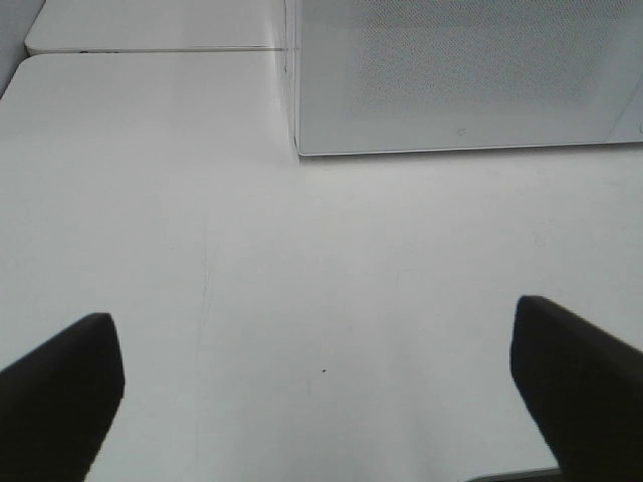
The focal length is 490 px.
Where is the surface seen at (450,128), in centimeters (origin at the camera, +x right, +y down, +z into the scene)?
(13.9, -9.7, 52.9)

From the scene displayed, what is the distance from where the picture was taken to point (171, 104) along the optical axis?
610mm

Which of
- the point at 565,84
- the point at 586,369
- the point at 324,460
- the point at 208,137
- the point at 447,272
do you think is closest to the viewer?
the point at 586,369

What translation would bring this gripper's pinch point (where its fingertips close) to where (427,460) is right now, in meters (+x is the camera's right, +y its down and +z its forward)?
(0.075, 0.136, 0.226)

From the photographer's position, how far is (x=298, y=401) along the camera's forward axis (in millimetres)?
371

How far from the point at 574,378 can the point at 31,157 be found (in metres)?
0.577

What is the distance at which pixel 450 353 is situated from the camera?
402 mm

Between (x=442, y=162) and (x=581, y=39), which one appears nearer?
(x=581, y=39)

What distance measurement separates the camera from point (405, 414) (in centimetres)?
36.8

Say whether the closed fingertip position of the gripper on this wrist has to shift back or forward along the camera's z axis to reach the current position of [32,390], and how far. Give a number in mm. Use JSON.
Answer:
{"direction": "back", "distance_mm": 34}

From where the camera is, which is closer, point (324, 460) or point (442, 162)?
point (324, 460)

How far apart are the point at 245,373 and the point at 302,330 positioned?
0.057m

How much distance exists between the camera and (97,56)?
0.676 m

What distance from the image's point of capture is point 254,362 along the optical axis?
1.282ft

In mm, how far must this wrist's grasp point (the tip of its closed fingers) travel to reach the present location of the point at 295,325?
299

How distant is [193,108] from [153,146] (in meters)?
0.079

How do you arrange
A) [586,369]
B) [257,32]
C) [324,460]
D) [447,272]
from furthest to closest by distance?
[257,32] → [447,272] → [324,460] → [586,369]

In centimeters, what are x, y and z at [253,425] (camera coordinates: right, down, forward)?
(-4.7, 14.8, 35.8)

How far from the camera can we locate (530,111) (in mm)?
525

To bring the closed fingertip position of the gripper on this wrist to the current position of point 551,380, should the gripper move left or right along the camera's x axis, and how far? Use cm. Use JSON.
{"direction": "right", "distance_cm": 4.9}

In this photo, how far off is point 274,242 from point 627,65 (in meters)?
0.390

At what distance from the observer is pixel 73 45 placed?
2.252 ft

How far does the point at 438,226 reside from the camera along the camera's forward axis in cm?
49.3

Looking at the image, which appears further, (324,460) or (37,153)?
(37,153)

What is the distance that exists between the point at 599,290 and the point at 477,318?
12.1 centimetres

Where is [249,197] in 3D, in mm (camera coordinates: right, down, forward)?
(-72, -22, 511)

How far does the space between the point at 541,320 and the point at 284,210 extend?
40.2 centimetres
